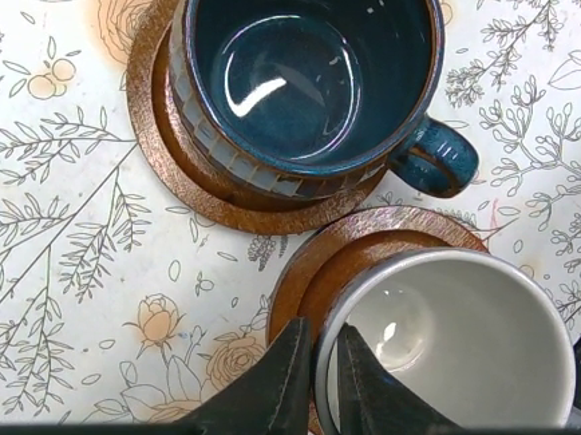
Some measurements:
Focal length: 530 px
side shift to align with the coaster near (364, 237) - right: 1.5 centimetres
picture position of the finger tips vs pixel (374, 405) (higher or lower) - higher
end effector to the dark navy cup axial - 11.3 centimetres
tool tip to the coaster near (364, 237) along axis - 6.9 centimetres
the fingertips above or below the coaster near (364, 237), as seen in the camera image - below
